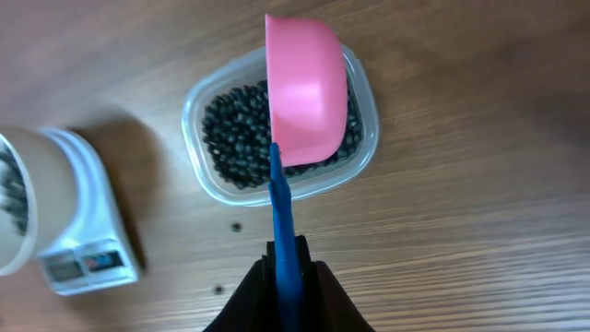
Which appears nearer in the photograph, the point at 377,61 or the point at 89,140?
the point at 377,61

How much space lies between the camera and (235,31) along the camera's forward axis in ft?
1.034

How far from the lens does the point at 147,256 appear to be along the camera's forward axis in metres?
0.385

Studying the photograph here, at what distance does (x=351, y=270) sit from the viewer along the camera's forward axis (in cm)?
31.2

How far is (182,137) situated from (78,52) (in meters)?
0.183

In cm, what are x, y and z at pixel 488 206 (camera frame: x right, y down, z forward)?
(17.8, 3.7, 27.0)

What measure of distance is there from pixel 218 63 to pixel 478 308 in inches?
14.19

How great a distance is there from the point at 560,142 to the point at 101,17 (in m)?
0.497

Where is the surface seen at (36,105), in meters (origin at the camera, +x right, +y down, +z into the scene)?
(-0.352, -0.082, 0.407)

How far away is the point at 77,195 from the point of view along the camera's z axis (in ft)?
1.141

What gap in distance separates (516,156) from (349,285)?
0.199 m

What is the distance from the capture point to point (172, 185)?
361 millimetres

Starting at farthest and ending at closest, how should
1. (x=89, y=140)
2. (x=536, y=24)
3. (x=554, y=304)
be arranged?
(x=89, y=140) > (x=554, y=304) > (x=536, y=24)

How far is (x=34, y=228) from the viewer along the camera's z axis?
29.1 centimetres

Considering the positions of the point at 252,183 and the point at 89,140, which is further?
the point at 89,140

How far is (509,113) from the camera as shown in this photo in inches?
10.08

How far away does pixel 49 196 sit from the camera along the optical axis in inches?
11.94
